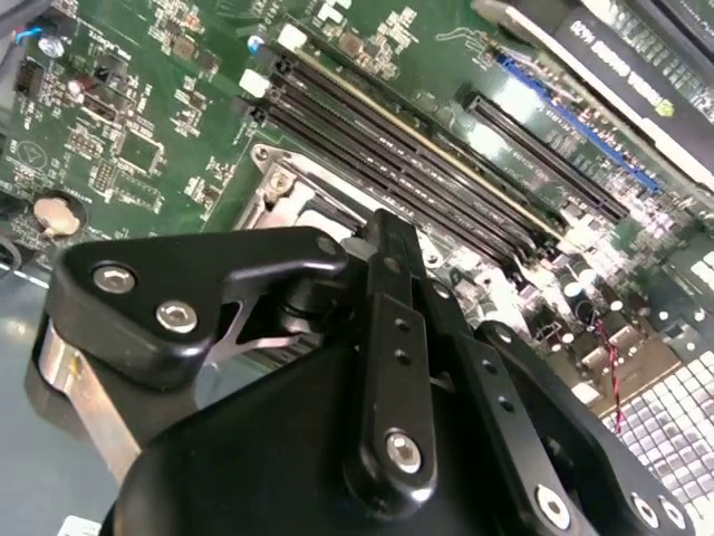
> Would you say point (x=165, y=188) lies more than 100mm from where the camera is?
Yep
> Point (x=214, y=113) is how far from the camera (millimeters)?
182mm
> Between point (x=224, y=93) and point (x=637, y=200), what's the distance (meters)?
0.19m
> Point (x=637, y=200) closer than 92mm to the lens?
Nope
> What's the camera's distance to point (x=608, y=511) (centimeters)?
8cm
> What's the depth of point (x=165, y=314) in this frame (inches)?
3in
